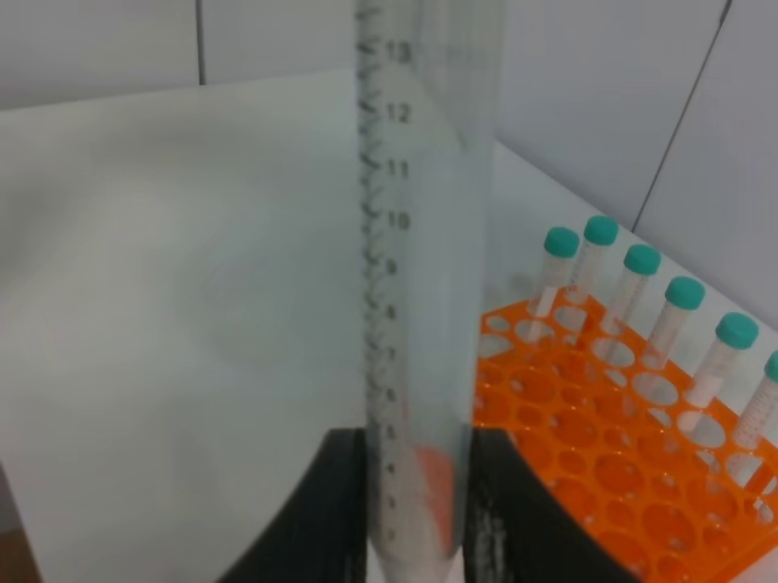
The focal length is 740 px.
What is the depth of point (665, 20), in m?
0.664
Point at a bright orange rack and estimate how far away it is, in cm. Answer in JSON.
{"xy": [649, 488], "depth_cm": 11.0}
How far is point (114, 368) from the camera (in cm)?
48.5
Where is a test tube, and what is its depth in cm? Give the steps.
Location: (736, 330)
Edges: (678, 419), (747, 317)
Span in the image = sqrt((747 - 678)**2 + (419 - 317)**2) = 123 px
Physical span ~ 7.6 cm
Distance from the camera = focal length * physical span / span in the image = 740 * 7.6 / 123 = 45.7 cm
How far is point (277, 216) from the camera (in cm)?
65.1
